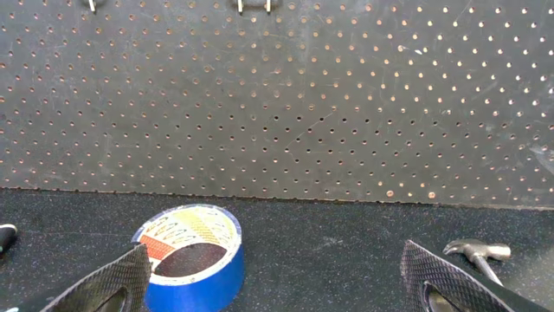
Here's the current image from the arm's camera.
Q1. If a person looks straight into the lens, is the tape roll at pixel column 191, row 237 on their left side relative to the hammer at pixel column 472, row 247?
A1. no

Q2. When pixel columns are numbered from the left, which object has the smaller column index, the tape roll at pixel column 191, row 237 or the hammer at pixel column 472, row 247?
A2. the tape roll

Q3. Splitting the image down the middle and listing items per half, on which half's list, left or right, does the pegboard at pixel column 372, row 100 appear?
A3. right

